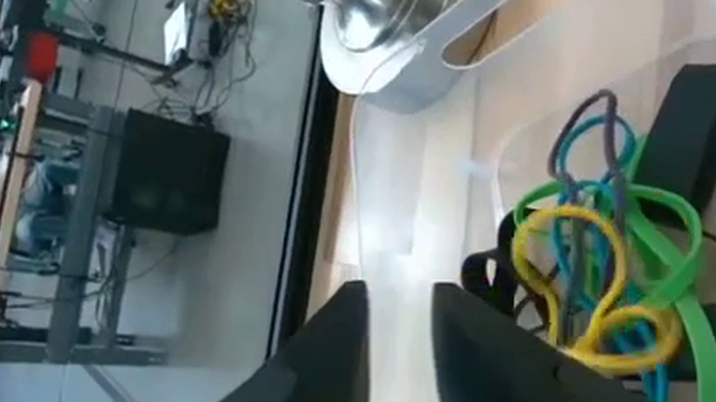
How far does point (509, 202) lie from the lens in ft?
0.906

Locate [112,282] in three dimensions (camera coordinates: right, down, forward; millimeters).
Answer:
(-1258, 418, 2907)

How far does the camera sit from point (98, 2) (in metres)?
4.257

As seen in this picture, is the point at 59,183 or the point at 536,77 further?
the point at 59,183

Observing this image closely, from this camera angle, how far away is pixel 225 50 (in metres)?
2.952

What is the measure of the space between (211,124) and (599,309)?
2.878 metres

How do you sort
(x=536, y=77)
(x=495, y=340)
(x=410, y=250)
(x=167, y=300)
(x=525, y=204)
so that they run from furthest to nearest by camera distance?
1. (x=167, y=300)
2. (x=410, y=250)
3. (x=536, y=77)
4. (x=525, y=204)
5. (x=495, y=340)

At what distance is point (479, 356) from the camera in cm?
7.7

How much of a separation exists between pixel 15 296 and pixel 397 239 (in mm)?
2920

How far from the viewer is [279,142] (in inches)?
91.22

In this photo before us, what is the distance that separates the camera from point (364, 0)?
31.7cm

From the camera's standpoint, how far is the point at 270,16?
8.571 ft

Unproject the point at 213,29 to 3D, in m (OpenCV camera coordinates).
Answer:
(-0.769, -0.913, 3.043)

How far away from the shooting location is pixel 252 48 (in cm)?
268.9

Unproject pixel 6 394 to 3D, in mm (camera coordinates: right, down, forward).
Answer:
(-2993, 1643, 4770)

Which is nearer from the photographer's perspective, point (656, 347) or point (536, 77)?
point (656, 347)

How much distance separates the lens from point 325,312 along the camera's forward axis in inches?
3.60

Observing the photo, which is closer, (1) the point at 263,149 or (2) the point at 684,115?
(2) the point at 684,115

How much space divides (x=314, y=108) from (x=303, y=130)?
0.76 inches

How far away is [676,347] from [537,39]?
0.539 ft

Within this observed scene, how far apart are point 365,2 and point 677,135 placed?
0.603ft

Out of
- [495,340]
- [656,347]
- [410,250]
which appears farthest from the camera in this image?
[410,250]

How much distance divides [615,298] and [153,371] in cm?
310.6
